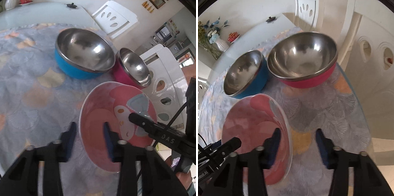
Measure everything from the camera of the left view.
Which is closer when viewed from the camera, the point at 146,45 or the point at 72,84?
the point at 72,84

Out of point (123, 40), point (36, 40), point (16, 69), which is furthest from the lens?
point (123, 40)

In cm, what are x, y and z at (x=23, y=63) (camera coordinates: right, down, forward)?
(-15.3, -7.4, 13.7)

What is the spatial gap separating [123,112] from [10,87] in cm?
22.7

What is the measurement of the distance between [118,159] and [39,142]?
12.0 centimetres

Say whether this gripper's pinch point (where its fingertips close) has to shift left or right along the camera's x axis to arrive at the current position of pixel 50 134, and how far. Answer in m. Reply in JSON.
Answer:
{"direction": "left", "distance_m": 0.062}

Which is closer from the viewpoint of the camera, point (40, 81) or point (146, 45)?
point (40, 81)

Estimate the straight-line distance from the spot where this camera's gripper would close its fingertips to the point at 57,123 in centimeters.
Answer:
5.5

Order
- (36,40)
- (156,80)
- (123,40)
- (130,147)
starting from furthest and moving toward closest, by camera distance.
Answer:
(123,40) > (156,80) > (36,40) > (130,147)

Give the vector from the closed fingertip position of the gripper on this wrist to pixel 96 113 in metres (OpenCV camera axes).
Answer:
(0.009, -0.010, 0.042)

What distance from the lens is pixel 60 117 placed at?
0.144 meters

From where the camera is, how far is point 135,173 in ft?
0.137

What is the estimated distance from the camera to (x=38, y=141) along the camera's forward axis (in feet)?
0.366

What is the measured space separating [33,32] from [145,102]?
0.353 meters

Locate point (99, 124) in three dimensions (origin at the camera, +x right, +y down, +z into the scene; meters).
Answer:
(0.003, 0.050, 0.168)

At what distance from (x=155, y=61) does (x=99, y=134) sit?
13.40 inches

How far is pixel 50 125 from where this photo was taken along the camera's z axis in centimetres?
13.1

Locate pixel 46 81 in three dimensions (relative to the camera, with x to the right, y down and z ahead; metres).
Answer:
(-0.095, -0.031, 0.152)

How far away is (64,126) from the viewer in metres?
0.142

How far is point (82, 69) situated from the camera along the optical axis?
0.130 meters

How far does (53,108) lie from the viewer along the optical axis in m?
0.143

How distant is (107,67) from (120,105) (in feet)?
0.255

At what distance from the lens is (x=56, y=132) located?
0.432ft

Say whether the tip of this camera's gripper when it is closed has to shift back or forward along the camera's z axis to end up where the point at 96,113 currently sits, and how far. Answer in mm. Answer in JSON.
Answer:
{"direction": "forward", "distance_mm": 42}

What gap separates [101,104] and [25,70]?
0.541 feet

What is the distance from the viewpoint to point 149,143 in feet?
0.438

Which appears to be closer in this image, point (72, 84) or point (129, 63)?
point (72, 84)
